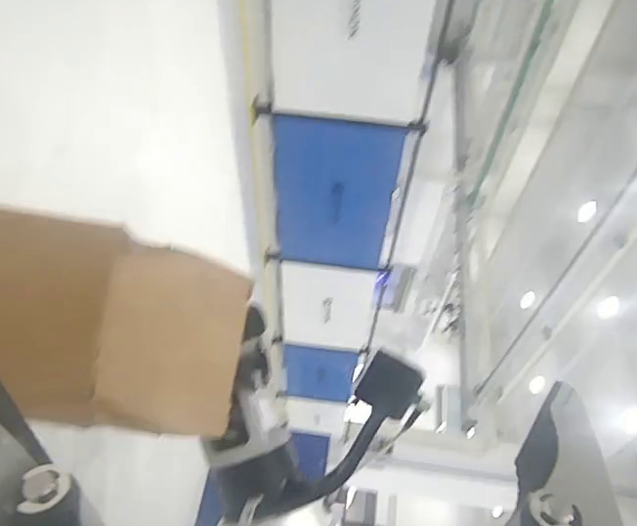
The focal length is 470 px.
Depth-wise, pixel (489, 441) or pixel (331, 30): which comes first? Pixel (331, 30) sits closer.
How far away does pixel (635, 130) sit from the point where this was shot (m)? It's roughly 5.1 m from the lens.
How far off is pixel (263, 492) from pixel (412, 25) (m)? I get 3.1 m.
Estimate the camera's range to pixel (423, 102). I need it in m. Roughly 3.3 m from the viewpoint.
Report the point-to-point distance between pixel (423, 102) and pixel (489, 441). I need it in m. 5.8 m
